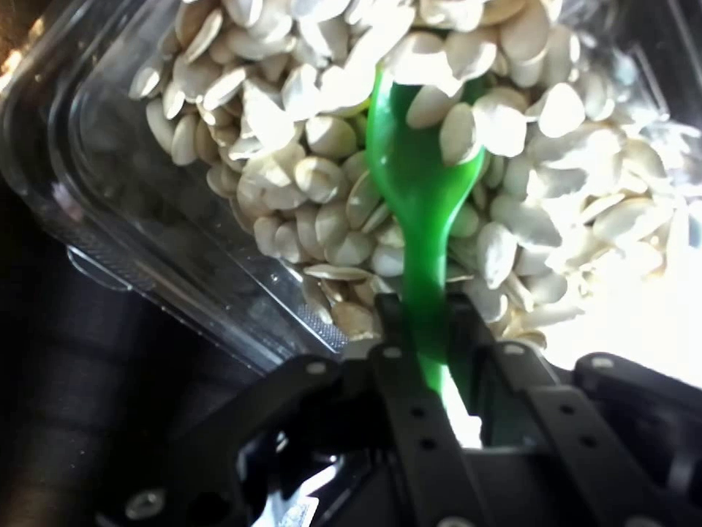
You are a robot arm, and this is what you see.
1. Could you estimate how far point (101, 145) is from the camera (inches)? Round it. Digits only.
7
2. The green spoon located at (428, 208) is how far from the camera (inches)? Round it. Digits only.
6
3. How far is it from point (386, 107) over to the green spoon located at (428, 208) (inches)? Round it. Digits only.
1
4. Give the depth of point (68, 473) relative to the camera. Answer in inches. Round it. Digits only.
11
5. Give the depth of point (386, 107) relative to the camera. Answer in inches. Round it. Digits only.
6
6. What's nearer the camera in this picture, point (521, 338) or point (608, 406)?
point (608, 406)
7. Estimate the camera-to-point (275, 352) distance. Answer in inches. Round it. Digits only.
10
